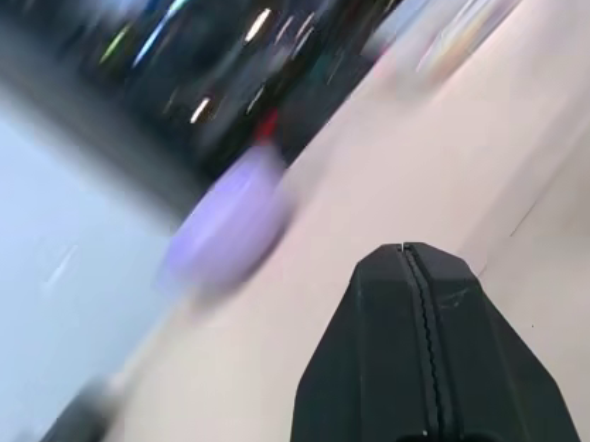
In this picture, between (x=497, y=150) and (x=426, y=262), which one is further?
(x=497, y=150)

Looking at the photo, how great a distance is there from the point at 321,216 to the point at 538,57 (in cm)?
19.4

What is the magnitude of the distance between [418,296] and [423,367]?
0.01m

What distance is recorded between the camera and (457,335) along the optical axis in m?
0.07

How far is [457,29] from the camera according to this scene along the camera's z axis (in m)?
0.45

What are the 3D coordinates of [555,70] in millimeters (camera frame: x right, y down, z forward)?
(139, -81, 291)

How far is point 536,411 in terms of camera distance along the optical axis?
60 mm

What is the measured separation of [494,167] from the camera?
276 mm

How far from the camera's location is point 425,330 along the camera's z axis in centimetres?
6.8

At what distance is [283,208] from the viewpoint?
48.6 cm

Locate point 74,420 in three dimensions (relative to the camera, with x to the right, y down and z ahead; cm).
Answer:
(-18.2, 16.6, 49.1)

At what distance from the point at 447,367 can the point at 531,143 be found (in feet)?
0.75

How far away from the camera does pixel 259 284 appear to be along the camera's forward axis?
0.45 m

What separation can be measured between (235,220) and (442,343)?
38.6cm

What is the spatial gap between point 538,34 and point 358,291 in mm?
321

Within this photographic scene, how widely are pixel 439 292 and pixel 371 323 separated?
11 mm

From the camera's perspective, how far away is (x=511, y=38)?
37.1cm

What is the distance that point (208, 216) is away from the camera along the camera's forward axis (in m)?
0.53

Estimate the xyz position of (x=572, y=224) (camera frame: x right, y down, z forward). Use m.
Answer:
(0.104, 0.001, 0.203)

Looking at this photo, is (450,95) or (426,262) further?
(450,95)
